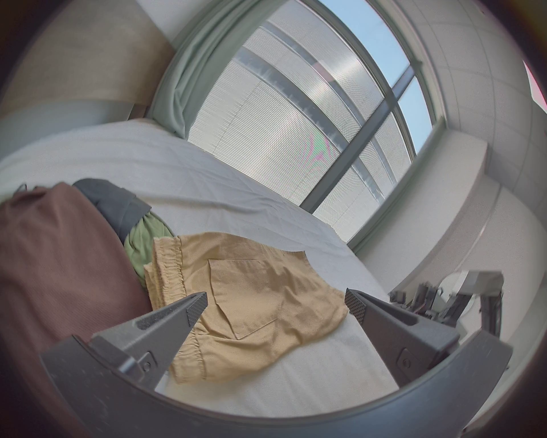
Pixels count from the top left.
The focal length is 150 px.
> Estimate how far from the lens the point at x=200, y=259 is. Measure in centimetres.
18.7cm.
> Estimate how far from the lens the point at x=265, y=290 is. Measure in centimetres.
27.4cm.
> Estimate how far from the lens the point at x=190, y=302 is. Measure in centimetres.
7.3cm.
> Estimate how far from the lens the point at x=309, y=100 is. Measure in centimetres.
97.7cm.
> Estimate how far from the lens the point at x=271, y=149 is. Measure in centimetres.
113.7cm.
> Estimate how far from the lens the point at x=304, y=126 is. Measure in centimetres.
109.2cm.
